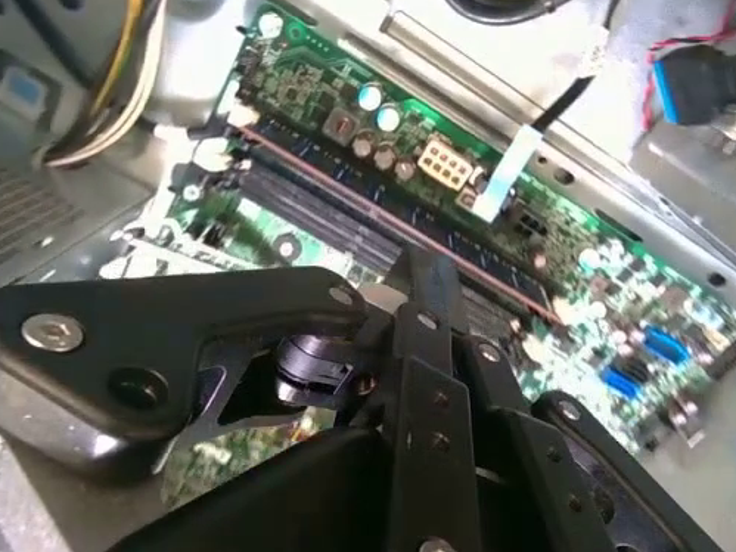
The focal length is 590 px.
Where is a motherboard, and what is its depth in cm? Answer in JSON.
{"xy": [337, 170], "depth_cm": 21.2}
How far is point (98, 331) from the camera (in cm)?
7.3
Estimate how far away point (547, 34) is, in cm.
21.8
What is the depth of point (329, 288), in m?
0.12
